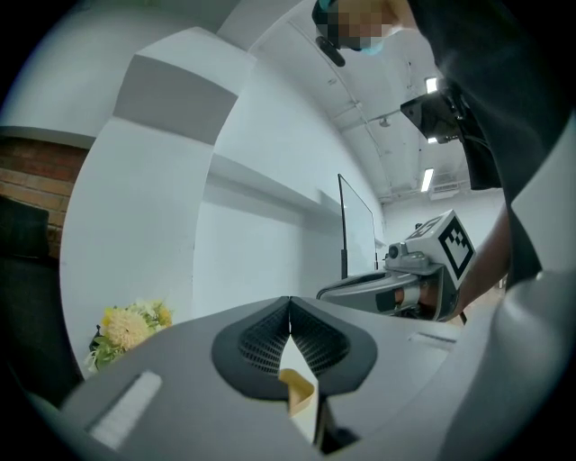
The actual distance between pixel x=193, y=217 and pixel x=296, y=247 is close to 68.6 cm.
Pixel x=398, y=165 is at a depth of 250.2 cm.
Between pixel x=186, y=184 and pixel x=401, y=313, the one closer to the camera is pixel x=401, y=313.
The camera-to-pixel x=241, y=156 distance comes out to 53.9 cm.
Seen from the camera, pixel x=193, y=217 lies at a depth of 34.7 cm.
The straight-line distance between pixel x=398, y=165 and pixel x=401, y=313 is 375.2 cm.
